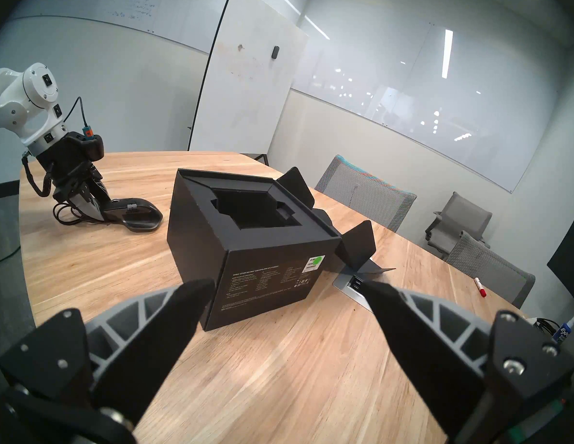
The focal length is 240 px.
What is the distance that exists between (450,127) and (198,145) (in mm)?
2501

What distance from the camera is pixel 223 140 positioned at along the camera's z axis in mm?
2403

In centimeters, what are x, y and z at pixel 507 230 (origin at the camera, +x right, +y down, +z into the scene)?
(223.6, 9.3, 203.4)

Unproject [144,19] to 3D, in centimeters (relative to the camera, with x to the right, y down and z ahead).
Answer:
(-105.3, -149.0, 136.9)

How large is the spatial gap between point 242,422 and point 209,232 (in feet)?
0.76

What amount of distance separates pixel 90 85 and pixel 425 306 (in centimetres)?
217.5

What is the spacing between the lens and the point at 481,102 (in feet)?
6.28

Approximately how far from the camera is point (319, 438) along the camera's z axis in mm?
249

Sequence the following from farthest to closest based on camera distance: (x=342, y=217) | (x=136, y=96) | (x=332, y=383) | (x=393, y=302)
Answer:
(x=136, y=96), (x=342, y=217), (x=332, y=383), (x=393, y=302)

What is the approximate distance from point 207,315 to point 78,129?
6.551ft

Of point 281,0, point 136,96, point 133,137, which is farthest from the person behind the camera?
point 281,0

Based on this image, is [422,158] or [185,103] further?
[422,158]

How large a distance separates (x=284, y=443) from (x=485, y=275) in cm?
112.8

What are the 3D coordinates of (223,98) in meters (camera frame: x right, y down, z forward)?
(-0.597, -1.163, 2.101)

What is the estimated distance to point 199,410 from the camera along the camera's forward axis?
0.774 feet

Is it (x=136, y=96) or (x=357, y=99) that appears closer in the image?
(x=136, y=96)

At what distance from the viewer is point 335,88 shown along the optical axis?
2.58 metres

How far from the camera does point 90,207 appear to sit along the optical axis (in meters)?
0.39

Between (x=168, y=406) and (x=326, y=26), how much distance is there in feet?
11.13

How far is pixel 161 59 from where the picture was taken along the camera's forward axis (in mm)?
1681

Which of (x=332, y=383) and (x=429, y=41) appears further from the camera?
(x=429, y=41)

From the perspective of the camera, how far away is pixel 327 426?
265 mm

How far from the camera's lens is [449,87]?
2.02 meters
